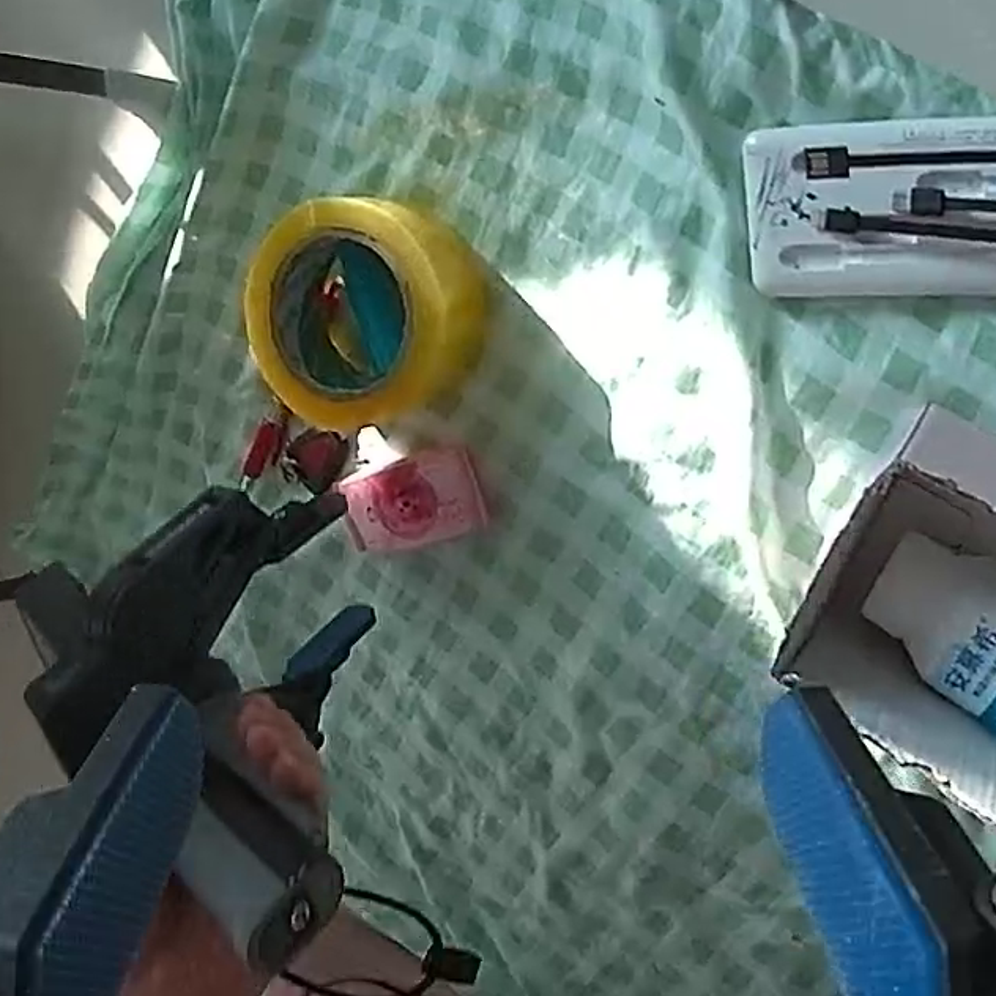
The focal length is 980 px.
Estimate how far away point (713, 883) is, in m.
0.449
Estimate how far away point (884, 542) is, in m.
0.369
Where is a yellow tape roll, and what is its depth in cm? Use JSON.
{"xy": [360, 298], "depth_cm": 47.3}
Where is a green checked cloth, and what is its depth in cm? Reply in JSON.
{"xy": [396, 13], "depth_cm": 43.8}
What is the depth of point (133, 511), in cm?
63.2
